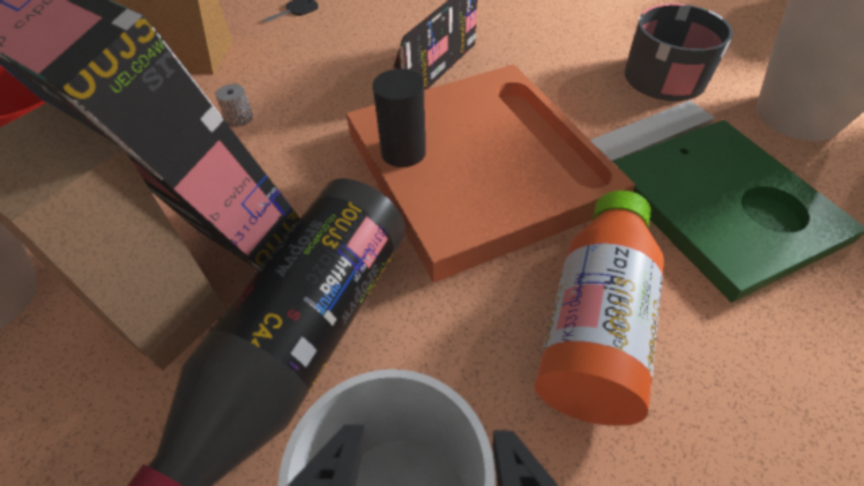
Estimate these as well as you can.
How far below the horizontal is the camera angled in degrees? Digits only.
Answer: 52
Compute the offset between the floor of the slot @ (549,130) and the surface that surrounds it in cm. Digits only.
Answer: 1.2
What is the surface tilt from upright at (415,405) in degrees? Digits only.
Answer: 2
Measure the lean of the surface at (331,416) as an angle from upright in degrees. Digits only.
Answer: 1
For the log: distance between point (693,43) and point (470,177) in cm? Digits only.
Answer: 24.3
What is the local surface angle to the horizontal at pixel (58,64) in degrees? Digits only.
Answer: 14
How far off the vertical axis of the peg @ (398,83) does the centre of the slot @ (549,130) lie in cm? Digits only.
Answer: 10.1
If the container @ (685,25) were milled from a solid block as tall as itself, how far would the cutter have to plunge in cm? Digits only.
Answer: 4.0
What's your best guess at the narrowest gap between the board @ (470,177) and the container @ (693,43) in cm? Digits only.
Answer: 8.4
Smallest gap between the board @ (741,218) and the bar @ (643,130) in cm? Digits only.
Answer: 0.5
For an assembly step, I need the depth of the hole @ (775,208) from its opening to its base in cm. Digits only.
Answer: 1.0
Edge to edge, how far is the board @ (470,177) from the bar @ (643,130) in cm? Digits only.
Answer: 0.4
